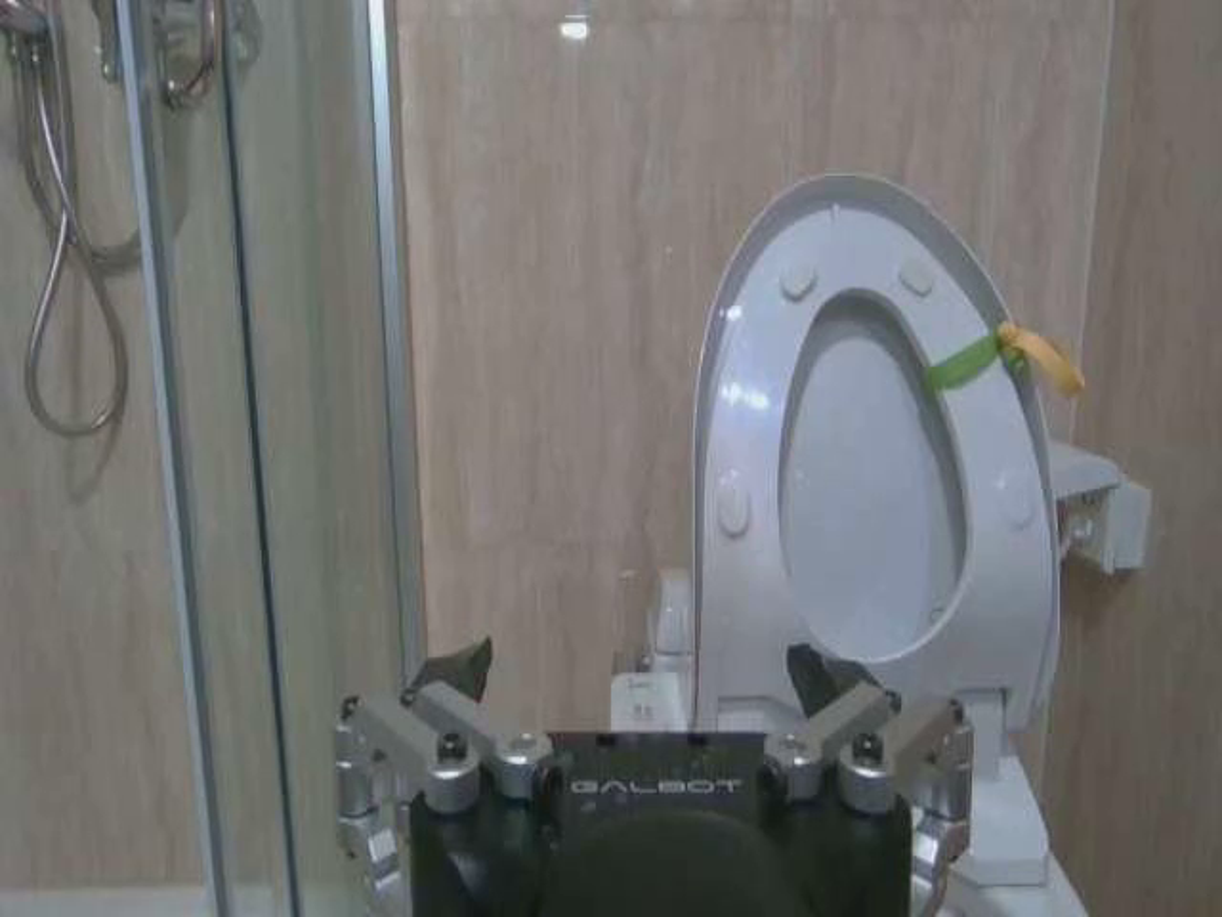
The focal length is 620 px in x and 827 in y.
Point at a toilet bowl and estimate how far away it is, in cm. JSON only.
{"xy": [875, 526], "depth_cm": 72.4}
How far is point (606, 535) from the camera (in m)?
1.03
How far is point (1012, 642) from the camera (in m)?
0.66
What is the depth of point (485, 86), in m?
0.92
